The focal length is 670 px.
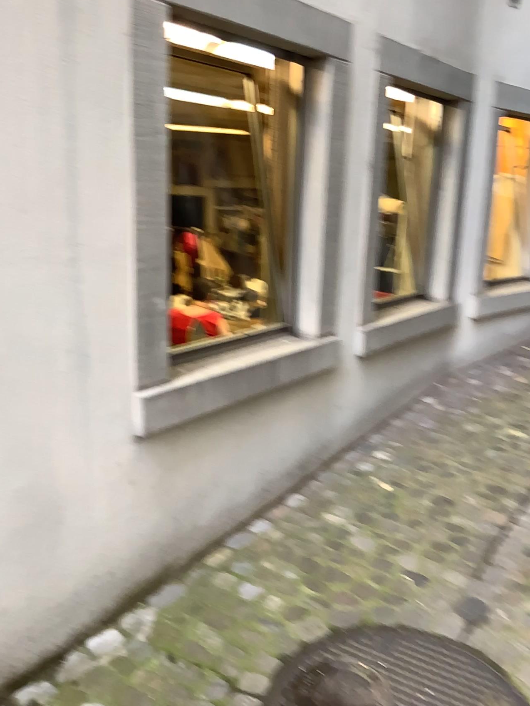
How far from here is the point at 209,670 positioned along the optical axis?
6.49 feet

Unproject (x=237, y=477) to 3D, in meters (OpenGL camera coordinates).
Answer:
(-0.10, -0.47, -2.53)

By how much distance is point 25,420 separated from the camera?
1.76 metres

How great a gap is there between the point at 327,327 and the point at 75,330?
134 cm

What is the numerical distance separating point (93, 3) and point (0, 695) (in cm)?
186

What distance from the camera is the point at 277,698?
1.88 metres

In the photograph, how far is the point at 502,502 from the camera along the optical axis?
2861 mm

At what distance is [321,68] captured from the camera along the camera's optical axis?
2.73 meters

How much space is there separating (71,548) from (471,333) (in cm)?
293

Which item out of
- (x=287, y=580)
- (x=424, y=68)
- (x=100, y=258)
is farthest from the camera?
(x=424, y=68)

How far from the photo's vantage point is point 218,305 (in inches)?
175

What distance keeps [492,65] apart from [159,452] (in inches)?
118

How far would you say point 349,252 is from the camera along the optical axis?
2855mm

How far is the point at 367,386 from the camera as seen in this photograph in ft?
10.6

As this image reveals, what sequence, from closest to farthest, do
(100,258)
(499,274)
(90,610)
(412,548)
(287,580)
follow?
1. (100,258)
2. (90,610)
3. (287,580)
4. (412,548)
5. (499,274)

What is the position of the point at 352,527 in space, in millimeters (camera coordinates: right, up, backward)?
(351, -697, -2692)

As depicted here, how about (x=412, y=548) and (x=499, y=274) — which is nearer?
(x=412, y=548)

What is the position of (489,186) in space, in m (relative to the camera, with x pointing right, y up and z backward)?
(1.36, 1.00, -3.99)

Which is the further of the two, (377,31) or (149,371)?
(377,31)

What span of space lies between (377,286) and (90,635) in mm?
1940

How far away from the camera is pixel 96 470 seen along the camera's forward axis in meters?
1.98

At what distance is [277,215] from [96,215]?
4.50 ft

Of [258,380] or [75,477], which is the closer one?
[75,477]
